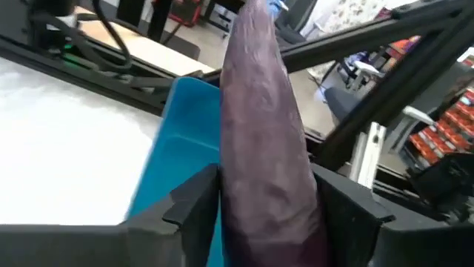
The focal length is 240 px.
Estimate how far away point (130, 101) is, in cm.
25.6
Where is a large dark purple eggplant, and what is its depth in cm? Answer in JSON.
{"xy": [274, 230], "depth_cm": 7.8}
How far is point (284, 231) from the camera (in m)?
0.08
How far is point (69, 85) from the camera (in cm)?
23.8
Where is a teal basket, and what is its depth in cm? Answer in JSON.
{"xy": [187, 142], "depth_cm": 25.6}
